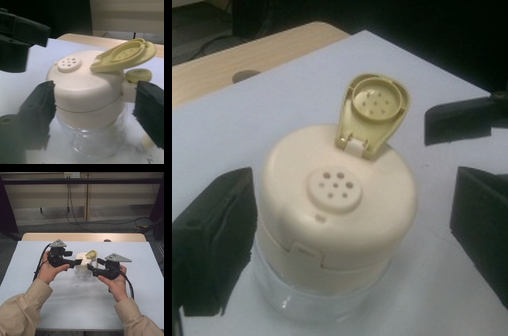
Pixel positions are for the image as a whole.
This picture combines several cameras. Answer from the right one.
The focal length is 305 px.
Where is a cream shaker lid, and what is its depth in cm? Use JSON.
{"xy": [336, 203], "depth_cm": 12.8}
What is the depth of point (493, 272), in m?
0.083
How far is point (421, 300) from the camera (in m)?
0.231
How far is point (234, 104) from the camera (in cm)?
34.5
